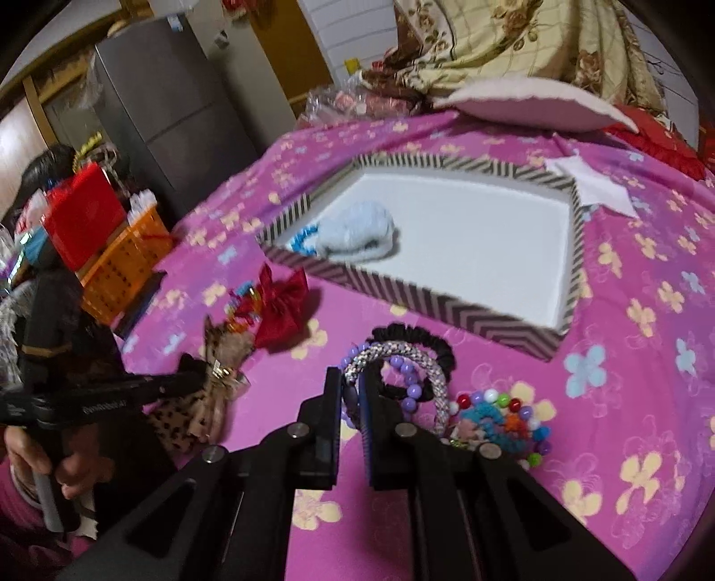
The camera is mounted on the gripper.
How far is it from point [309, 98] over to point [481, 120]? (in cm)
59.3
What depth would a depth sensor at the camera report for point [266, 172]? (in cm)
64.6
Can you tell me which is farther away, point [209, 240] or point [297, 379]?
point [209, 240]
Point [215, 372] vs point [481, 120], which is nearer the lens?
point [215, 372]
